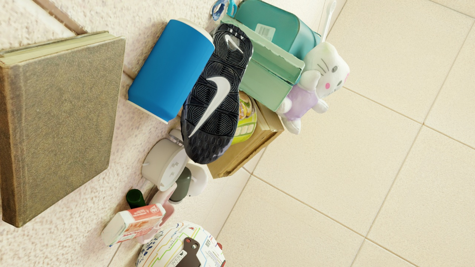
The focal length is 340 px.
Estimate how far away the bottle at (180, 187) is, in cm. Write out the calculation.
Endpoints: (187, 167), (173, 204)
True span ≈ 10.1 cm
Span in the image = √((187 − 173)² + (204 − 167)²) = 40 px
Distance = focal length × true span ÷ span in the image = 340 × 10.1 ÷ 40 = 85.8 cm
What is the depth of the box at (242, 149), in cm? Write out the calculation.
Endpoints: (261, 103), (214, 178)
True span ≈ 22.4 cm
Span in the image = √((261 − 214)² + (178 − 103)²) = 89 px
Distance = focal length × true span ÷ span in the image = 340 × 22.4 ÷ 89 = 85.6 cm
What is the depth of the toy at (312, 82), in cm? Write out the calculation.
Endpoints: (336, 49), (286, 128)
True span ≈ 21.3 cm
Span in the image = √((336 − 286)² + (128 − 49)²) = 93 px
Distance = focal length × true span ÷ span in the image = 340 × 21.3 ÷ 93 = 77.9 cm
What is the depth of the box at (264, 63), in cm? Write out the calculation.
Endpoints: (220, 19), (302, 69)
True span ≈ 19.1 cm
Span in the image = √((302 − 220)² + (69 − 19)²) = 96 px
Distance = focal length × true span ÷ span in the image = 340 × 19.1 ÷ 96 = 67.6 cm
